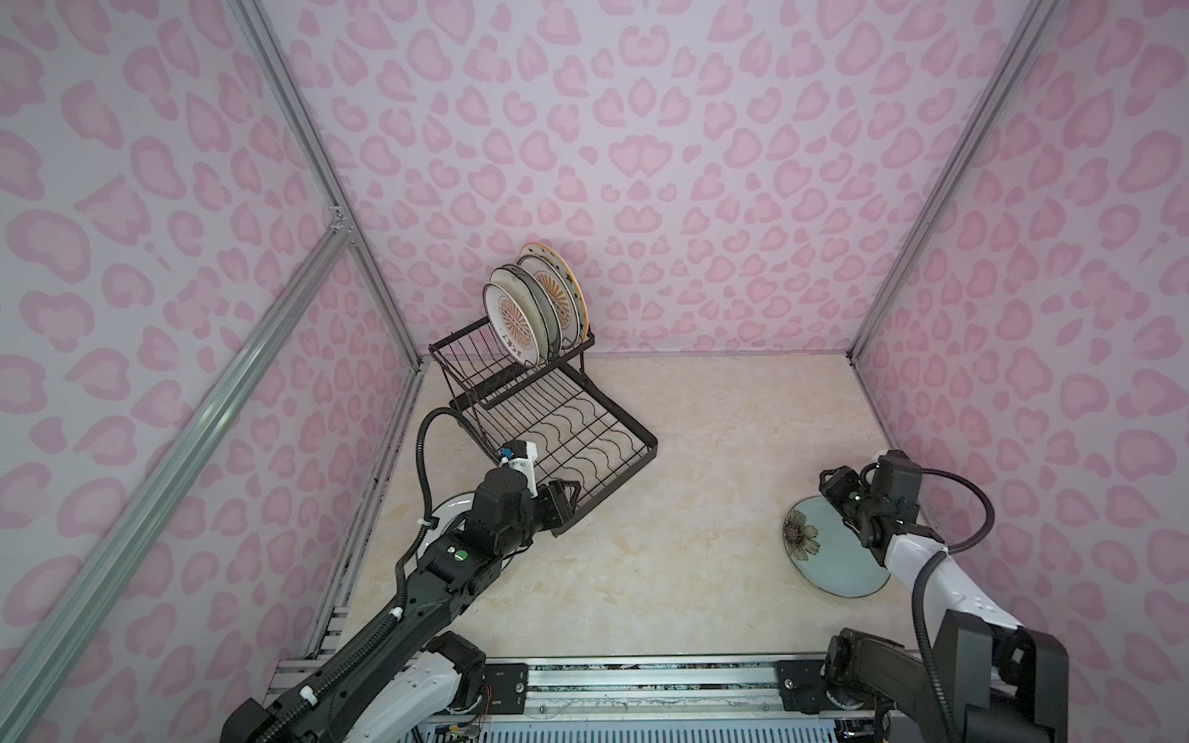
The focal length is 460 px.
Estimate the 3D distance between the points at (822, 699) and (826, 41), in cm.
106.0
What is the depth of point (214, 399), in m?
0.637
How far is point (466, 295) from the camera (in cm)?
111.8
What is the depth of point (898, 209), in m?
0.959
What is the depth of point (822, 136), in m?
0.861
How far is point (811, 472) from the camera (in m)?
1.009
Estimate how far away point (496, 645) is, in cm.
79.8
